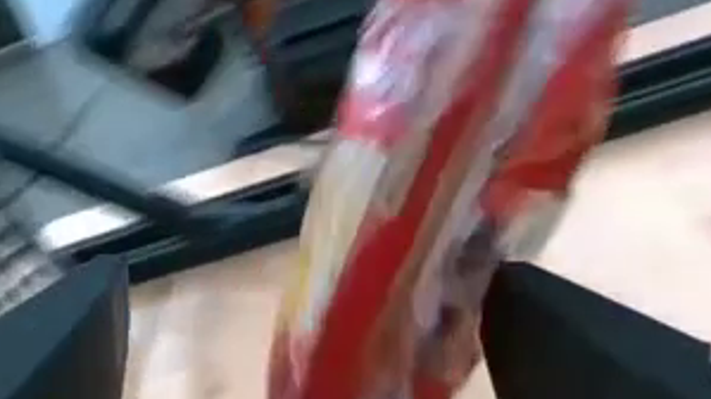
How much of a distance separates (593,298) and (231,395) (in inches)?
14.65

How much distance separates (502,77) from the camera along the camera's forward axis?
0.334ft

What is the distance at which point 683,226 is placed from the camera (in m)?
0.450

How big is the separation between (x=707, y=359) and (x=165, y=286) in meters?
0.530

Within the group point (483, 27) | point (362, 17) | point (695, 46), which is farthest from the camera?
point (695, 46)

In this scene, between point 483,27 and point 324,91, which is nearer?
point 483,27

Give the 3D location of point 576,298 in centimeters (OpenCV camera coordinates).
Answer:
(2.5, 1.1, 9.5)

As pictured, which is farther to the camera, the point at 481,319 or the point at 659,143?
the point at 659,143

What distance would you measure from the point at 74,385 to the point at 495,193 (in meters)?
0.059

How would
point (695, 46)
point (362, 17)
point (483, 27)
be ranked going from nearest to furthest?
point (483, 27), point (362, 17), point (695, 46)

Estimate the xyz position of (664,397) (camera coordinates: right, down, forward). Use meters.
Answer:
(0.027, 0.017, 0.073)

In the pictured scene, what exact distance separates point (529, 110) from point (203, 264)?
0.508 m

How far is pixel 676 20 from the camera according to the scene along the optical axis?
67.6 cm

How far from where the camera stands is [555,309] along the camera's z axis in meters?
0.091

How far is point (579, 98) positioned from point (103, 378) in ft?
0.227

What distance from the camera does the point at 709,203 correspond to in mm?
462

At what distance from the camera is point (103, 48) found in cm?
25.0

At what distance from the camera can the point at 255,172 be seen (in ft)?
2.244

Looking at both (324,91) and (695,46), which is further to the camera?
(695,46)

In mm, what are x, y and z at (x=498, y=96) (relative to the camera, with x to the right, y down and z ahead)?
(18, -13, 102)

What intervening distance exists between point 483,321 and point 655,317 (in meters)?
0.314

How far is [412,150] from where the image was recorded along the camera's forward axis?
10.4 cm

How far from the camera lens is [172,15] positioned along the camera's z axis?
0.258 metres
